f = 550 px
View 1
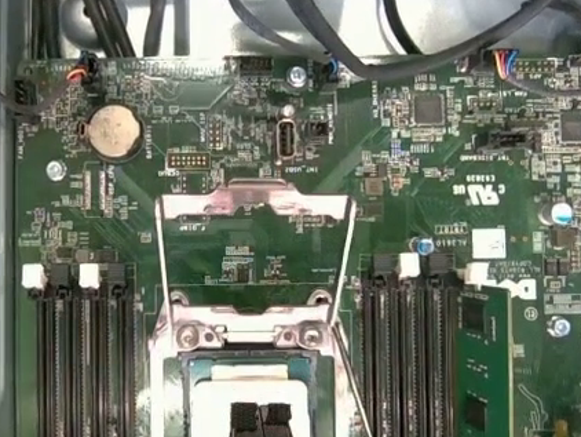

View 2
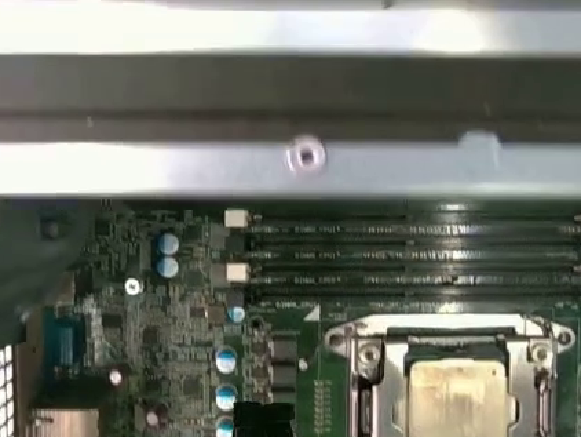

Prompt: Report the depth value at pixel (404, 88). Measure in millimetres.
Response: 73

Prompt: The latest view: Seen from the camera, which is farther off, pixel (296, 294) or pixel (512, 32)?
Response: pixel (512, 32)

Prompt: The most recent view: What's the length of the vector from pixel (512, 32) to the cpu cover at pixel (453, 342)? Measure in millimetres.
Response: 144

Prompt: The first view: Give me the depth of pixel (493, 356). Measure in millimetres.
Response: 192

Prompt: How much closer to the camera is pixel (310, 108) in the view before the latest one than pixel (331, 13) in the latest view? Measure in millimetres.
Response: 35

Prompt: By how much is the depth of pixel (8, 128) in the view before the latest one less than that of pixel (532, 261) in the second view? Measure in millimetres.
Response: 33

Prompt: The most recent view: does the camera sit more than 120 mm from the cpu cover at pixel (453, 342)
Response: yes

